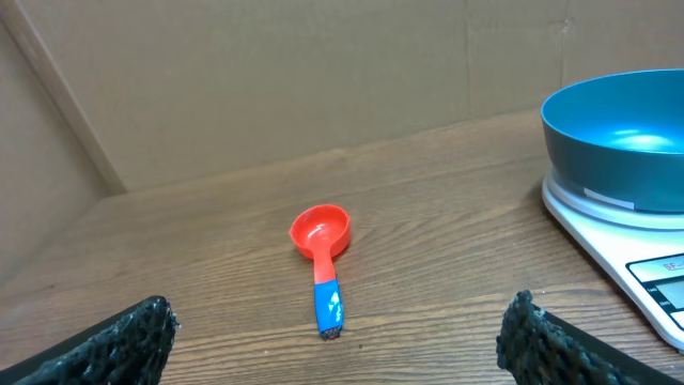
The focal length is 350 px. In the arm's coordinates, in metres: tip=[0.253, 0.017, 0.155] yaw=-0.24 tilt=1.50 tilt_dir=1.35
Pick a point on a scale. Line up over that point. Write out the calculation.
Scale: pixel (633, 240)
Where the gripper would land: below the picture
Error right in the picture: about 0.202 m
Error up in the picture: about 0.149 m
Picture right, in the arm's axes = (cos(yaw), sin(yaw)) = (cos(-0.24), sin(-0.24)) = (0.971, -0.238)
Picture up, in the arm's axes = (-sin(yaw), cos(yaw)) = (0.238, 0.971)
Move = error right * picture right + error up * picture up = 0.202 * (0.971, -0.238) + 0.149 * (0.238, 0.971) = (0.232, 0.097) m
Goal = tip + move = (0.253, 0.017) + (0.232, 0.097) = (0.485, 0.114) m
Distance to move = sqrt(0.232^2 + 0.097^2) = 0.251 m
Lined up already (within 0.02 m)? 0.251 >= 0.02, so no
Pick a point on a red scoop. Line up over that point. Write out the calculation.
Red scoop: pixel (319, 230)
Where the gripper would land: below the picture
Error right in the picture: about -0.060 m
Error up in the picture: about 0.249 m
Picture right, in the arm's axes = (cos(yaw), sin(yaw)) = (cos(-0.24), sin(-0.24)) = (0.971, -0.238)
Picture up, in the arm's axes = (-sin(yaw), cos(yaw)) = (0.238, 0.971)
Move = error right * picture right + error up * picture up = -0.060 * (0.971, -0.238) + 0.249 * (0.238, 0.971) = (0.001, 0.256) m
Goal = tip + move = (0.253, 0.017) + (0.001, 0.256) = (0.254, 0.273) m
Distance to move = sqrt(0.001^2 + 0.256^2) = 0.256 m
Lined up already (within 0.02 m)? 0.256 >= 0.02, so no
